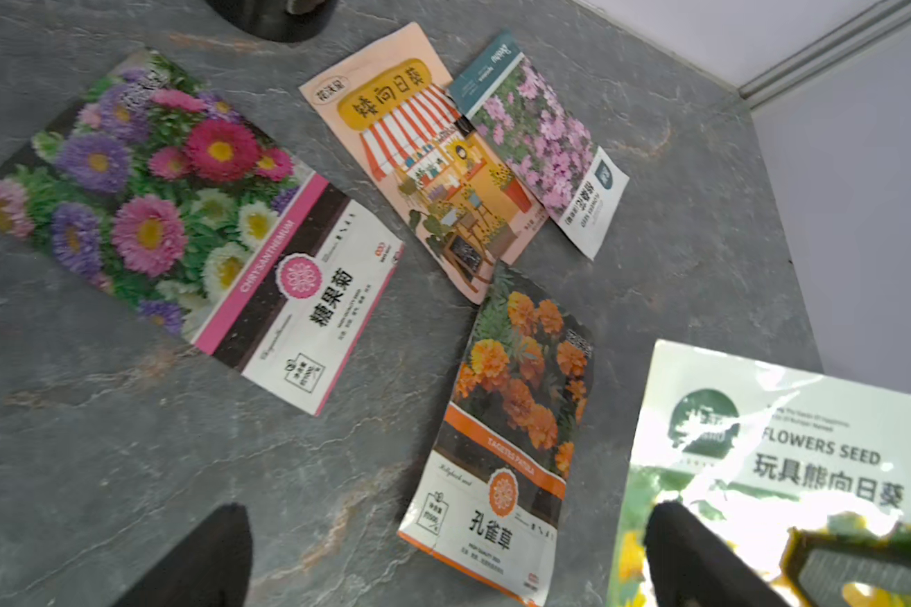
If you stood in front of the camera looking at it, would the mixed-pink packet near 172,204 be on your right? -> yes
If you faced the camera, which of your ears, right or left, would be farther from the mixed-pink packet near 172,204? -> left
